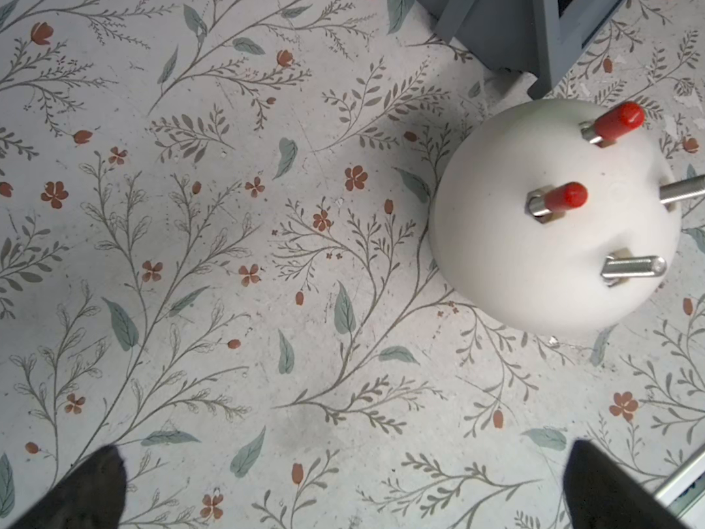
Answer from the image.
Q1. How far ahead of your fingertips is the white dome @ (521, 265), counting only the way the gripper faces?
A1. Approximately 10.7 cm.

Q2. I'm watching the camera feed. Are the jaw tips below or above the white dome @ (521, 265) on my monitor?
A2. The jaw tips appear below the white dome @ (521, 265) in the picture.

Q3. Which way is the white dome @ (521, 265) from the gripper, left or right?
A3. The answer is right.

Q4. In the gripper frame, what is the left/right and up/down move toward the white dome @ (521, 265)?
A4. Shift 8.3 cm to the right and 2.1 cm down.

